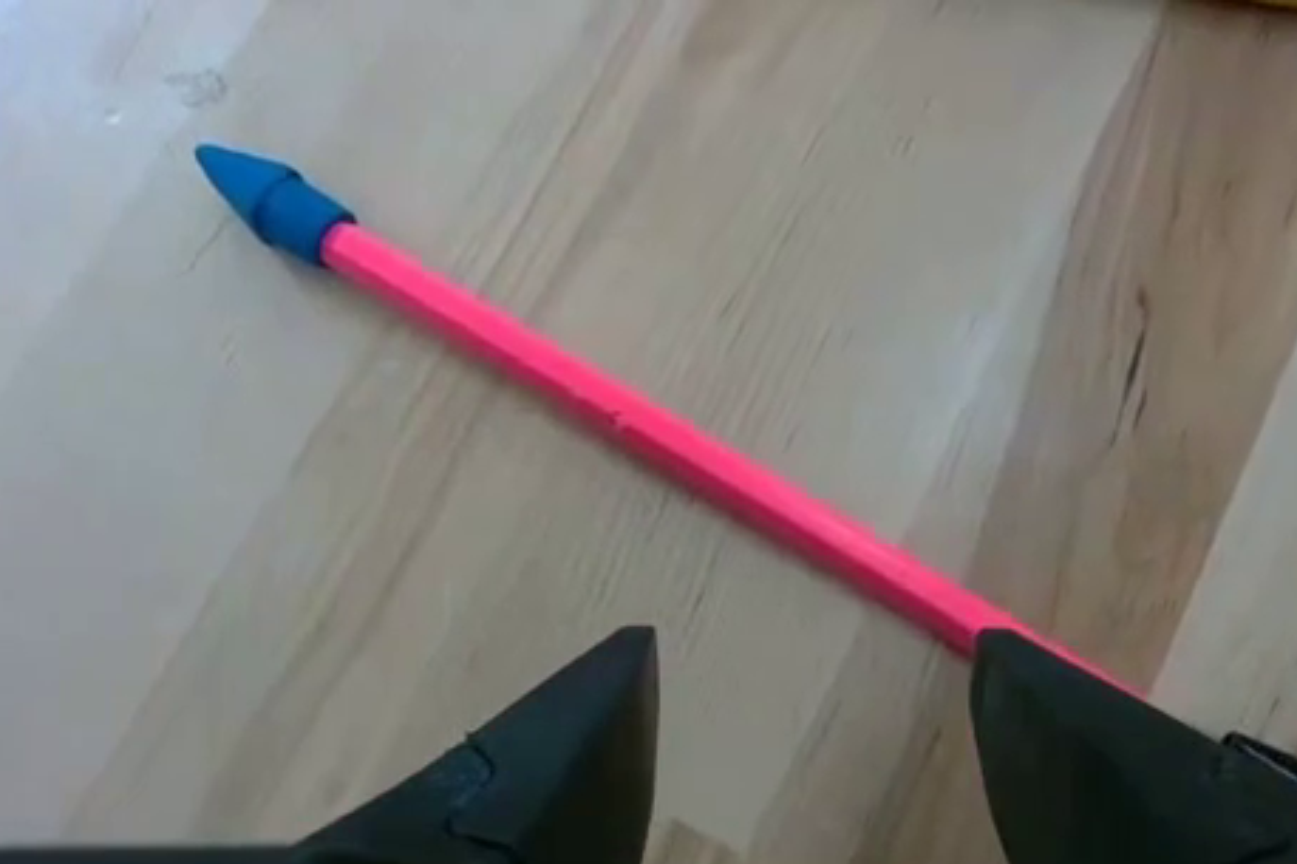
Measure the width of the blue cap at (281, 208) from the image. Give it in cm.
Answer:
1.0 cm
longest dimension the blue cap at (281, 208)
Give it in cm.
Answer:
2.4 cm
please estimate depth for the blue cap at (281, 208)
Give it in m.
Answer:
0.137 m
